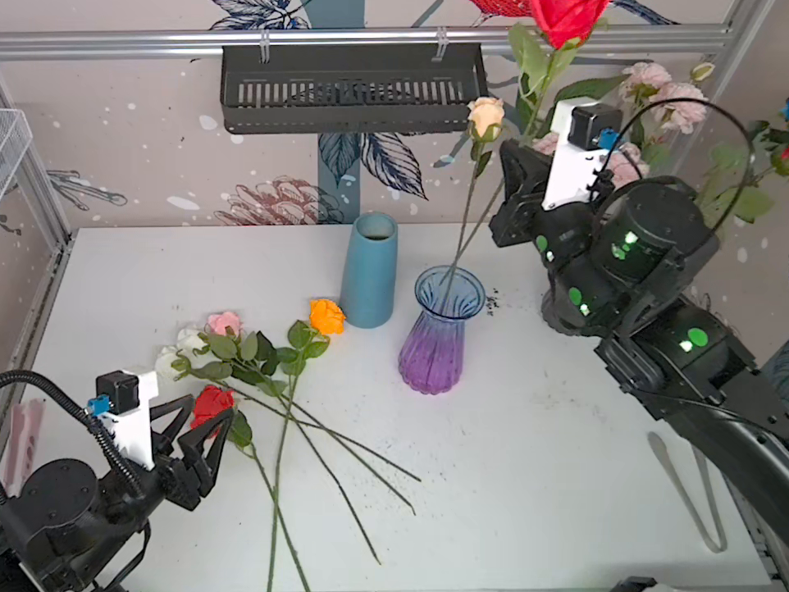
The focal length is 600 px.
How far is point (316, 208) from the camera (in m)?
1.265
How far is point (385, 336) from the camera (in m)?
1.080
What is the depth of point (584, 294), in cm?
49.9
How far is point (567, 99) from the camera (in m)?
0.502
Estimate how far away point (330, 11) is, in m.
0.967
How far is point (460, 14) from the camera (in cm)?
96.4
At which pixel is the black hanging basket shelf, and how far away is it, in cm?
(326, 85), 110.3 cm
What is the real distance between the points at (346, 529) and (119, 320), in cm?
55.0
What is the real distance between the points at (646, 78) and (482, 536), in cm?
73.3
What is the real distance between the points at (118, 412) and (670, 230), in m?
0.465
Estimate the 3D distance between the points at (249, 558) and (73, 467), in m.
0.435
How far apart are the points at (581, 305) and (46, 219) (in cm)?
107.6
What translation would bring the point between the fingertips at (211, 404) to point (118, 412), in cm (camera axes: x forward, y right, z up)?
-11.7, -6.2, 1.7
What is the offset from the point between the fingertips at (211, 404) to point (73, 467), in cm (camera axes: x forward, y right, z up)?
-16.9, -8.1, -1.6
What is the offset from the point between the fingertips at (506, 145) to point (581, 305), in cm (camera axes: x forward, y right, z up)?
-10.7, 2.9, -15.9
